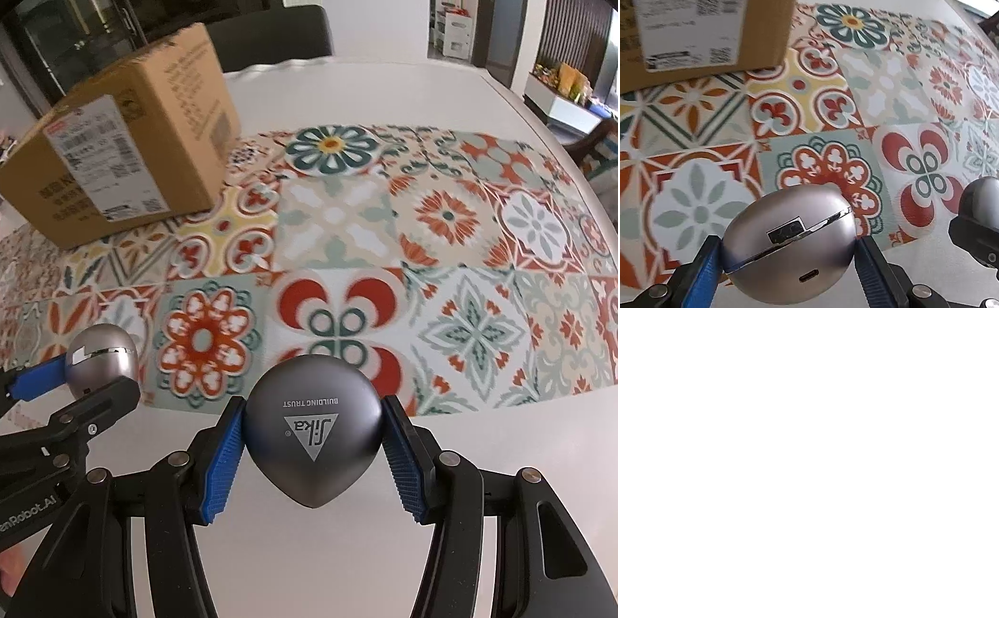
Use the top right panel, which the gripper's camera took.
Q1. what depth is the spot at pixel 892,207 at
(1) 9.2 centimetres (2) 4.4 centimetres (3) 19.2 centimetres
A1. 3

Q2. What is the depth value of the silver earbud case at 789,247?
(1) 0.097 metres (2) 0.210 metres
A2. 1

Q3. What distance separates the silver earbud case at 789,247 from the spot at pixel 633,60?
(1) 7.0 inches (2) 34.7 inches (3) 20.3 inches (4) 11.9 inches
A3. 1

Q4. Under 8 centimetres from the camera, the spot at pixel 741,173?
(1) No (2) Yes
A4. 1

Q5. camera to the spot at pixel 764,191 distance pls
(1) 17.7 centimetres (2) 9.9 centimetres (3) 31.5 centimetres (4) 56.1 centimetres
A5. 1

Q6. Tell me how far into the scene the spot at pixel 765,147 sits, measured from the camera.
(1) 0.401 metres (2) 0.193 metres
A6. 2

